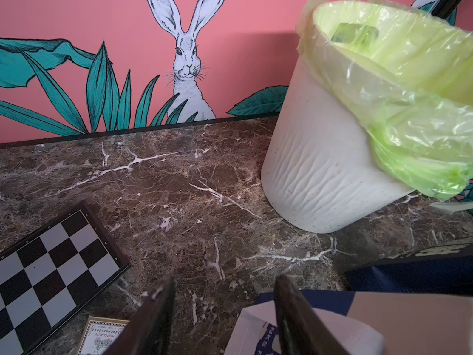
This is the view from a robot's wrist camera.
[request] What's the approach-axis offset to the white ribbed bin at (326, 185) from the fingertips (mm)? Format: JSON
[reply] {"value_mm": 190}
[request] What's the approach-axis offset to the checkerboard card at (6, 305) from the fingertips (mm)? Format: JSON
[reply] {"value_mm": 101}
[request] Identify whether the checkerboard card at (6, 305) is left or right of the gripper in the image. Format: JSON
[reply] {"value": "left"}
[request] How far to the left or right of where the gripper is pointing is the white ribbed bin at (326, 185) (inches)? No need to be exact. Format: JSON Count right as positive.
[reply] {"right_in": 6}
